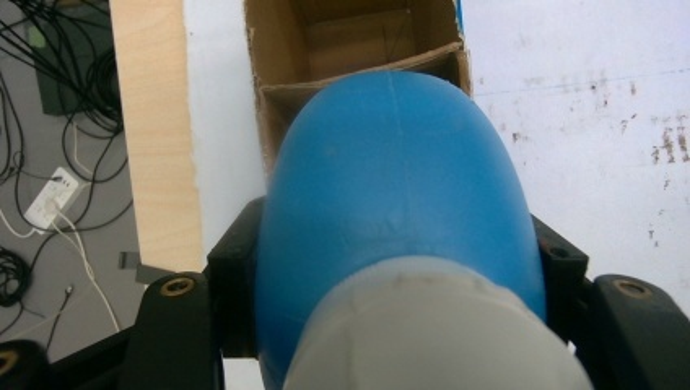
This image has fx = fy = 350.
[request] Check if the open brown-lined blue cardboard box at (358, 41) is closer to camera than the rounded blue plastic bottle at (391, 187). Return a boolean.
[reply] false
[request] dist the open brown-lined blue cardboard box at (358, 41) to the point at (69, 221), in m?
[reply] 1.242m
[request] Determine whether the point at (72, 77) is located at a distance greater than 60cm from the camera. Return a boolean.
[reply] true
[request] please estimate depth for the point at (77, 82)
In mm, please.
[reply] 1026mm
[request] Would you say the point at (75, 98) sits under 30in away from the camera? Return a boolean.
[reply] false
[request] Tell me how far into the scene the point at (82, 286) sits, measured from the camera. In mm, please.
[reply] 1153mm
